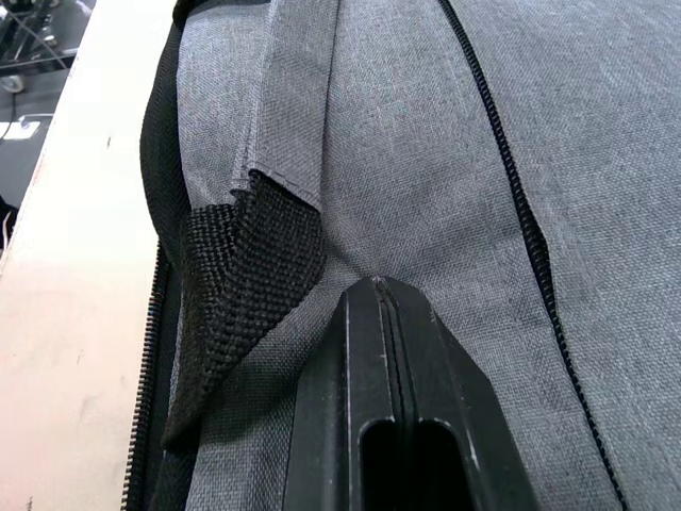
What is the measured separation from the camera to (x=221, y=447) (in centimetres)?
7.9

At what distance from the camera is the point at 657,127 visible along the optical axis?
9.8 cm

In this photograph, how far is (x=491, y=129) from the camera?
0.10 m

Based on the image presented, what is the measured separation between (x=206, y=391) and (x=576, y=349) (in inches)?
2.72

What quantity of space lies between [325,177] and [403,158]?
0.067 feet

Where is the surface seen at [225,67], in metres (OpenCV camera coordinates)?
(-0.032, -0.052, 0.116)

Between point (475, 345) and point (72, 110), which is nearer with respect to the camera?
point (475, 345)

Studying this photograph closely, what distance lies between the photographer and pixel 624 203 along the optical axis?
0.301 feet

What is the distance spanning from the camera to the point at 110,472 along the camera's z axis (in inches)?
4.28

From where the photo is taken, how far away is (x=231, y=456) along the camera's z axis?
0.08m

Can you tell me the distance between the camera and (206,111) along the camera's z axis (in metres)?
0.11

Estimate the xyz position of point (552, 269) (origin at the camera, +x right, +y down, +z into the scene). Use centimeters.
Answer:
(4.4, 0.3, 8.7)

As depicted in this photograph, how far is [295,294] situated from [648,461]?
0.221 feet

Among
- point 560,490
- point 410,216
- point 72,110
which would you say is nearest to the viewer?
point 560,490

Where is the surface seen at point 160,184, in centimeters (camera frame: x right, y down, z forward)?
(-4.8, -1.8, 11.0)

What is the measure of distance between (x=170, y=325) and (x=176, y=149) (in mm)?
48

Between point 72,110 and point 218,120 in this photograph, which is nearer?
point 218,120

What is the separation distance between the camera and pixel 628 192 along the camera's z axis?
0.305ft

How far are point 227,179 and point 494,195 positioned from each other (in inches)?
2.49

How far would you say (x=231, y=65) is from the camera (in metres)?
0.12

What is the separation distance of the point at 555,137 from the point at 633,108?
2.3cm

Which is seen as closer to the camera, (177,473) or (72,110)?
(177,473)

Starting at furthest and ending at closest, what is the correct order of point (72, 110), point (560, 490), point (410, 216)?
point (72, 110) > point (410, 216) > point (560, 490)
